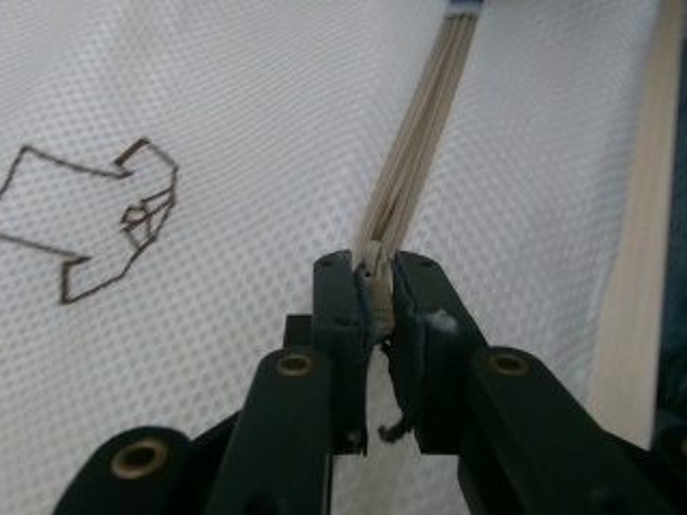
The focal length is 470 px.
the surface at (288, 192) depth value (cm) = 16.0
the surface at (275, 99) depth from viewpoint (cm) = 17.6
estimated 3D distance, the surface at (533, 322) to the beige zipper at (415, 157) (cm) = 6.6
